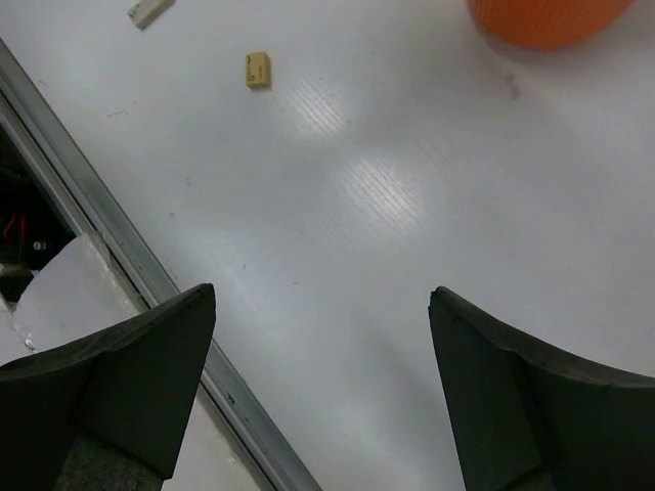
depth at the spot at pixel column 401, row 75 ... 15 inches
the spot at pixel column 591, row 259 or the spot at pixel column 20, row 217 farther away ... the spot at pixel column 20, row 217
nearer the camera, the spot at pixel column 122, row 431 or the spot at pixel column 224, row 25 ... the spot at pixel column 122, row 431
the spot at pixel column 360, row 269 distance from the spot at pixel column 20, row 217 ... 16 inches
sensor-to-spot at pixel column 292, row 43 distance ... 16 inches
